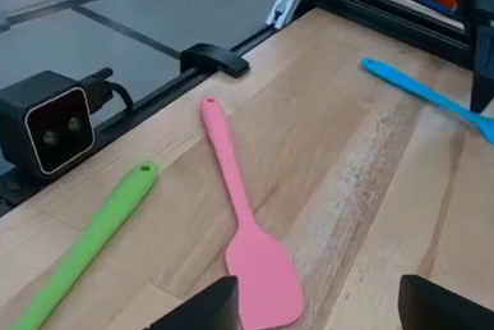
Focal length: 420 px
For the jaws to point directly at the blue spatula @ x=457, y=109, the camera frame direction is up.
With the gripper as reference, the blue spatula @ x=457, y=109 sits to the right.
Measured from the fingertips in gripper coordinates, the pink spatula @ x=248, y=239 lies 29mm to the left, 44mm down and 135mm forward.
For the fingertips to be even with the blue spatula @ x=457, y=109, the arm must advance 345mm.
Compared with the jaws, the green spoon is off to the left.
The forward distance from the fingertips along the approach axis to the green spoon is 85mm.
